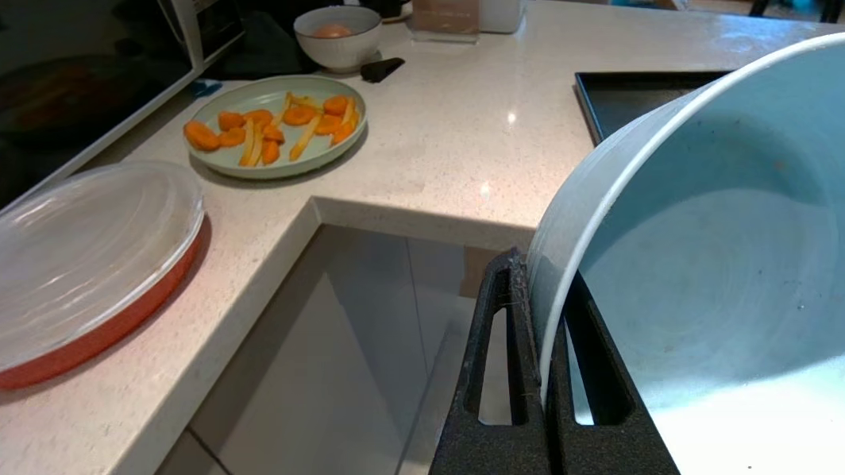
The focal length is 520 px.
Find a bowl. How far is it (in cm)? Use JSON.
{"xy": [345, 52], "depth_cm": 65.3}
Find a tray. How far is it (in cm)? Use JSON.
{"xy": [617, 94], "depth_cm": 65.7}
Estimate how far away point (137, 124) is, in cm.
59.9
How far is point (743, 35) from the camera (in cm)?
81.1
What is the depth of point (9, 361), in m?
0.33
